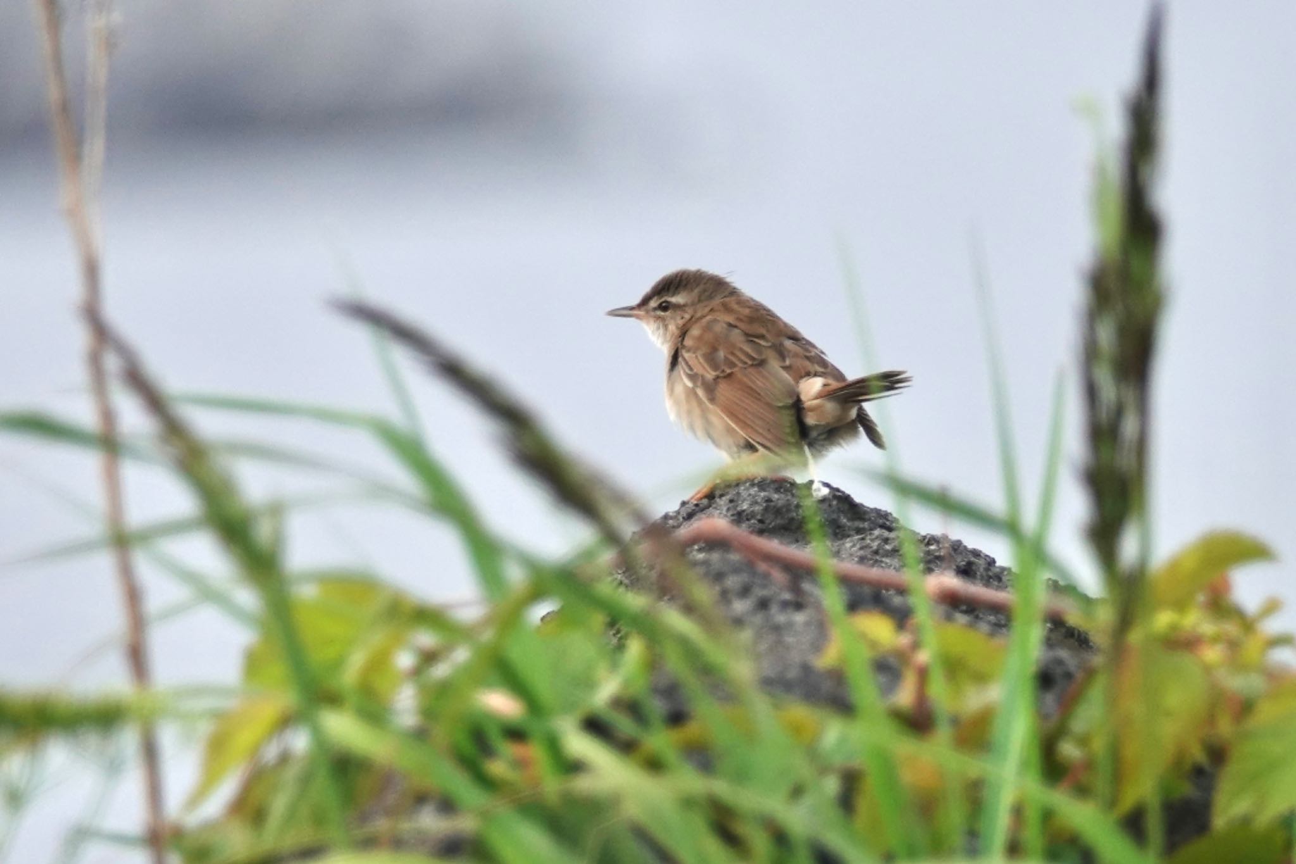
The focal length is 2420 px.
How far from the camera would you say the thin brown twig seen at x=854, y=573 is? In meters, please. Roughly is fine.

1.15 m or so.

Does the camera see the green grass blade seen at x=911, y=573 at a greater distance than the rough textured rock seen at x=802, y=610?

no

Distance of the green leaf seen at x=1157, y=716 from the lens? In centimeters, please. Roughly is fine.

It's about 100 cm away.

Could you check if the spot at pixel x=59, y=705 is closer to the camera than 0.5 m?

no

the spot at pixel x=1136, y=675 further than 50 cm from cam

yes

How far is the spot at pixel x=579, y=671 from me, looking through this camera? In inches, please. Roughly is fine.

About 42 in.

